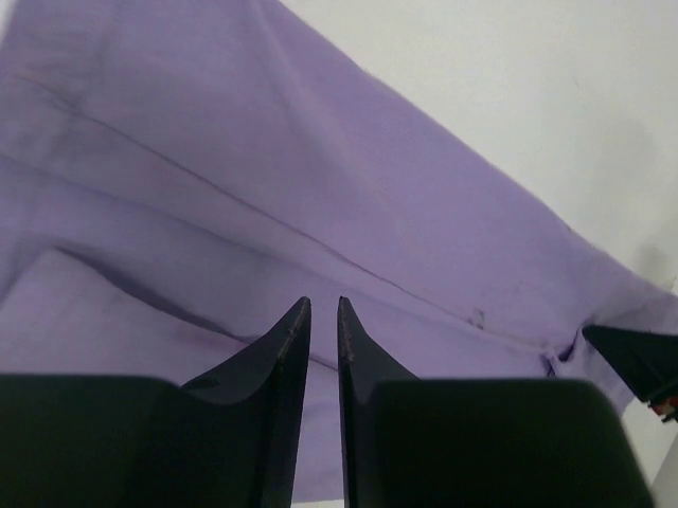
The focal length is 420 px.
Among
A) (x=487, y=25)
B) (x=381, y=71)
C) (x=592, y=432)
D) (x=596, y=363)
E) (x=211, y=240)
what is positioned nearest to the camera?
(x=592, y=432)

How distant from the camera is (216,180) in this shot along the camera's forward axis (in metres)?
0.190

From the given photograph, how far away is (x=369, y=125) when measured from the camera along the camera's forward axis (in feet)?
0.730

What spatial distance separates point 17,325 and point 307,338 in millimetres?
123

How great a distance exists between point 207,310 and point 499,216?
0.210 metres

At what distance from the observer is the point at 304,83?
7.81 inches

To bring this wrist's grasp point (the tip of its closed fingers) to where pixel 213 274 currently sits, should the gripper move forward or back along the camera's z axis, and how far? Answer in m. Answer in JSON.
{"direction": "forward", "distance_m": 0.052}

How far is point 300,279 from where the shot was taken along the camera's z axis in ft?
0.744

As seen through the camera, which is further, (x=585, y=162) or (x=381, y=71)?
(x=585, y=162)

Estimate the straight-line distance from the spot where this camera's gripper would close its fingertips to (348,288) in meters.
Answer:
0.097

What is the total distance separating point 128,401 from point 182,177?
0.164m

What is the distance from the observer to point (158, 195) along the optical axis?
17.9cm

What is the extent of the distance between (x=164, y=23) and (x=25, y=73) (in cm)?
5.3

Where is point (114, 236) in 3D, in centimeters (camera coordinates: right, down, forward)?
(-9.5, -0.9, 17.5)

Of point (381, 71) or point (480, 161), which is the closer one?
point (381, 71)

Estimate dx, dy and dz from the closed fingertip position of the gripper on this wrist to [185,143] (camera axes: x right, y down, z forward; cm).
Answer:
(-6.0, -6.6, 2.9)

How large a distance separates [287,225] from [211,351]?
0.075 metres

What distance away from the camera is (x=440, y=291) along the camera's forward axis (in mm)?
287

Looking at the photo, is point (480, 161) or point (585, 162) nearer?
point (480, 161)

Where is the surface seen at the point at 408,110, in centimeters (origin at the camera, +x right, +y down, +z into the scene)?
(3.9, -8.3, 23.3)

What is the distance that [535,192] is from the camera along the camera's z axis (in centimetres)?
31.2

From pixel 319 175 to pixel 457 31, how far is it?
0.118 meters

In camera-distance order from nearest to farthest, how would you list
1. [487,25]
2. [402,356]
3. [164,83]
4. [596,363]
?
1. [164,83]
2. [487,25]
3. [402,356]
4. [596,363]

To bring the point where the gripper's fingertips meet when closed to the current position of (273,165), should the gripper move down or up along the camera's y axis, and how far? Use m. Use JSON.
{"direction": "up", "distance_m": 0.061}

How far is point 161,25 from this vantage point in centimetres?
16.3

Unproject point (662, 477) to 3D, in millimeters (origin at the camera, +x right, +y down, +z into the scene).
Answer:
(544, 370, 694)

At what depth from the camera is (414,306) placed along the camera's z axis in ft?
0.911
